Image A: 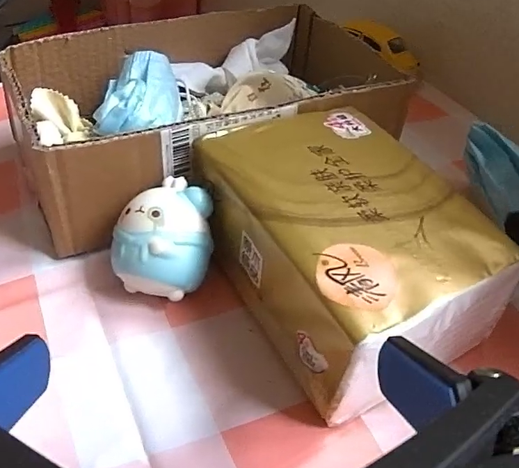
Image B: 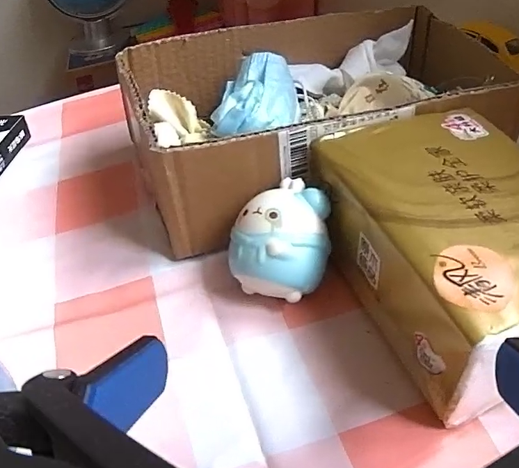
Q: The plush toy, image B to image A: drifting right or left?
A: Left.
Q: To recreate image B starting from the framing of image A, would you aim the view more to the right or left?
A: Left.
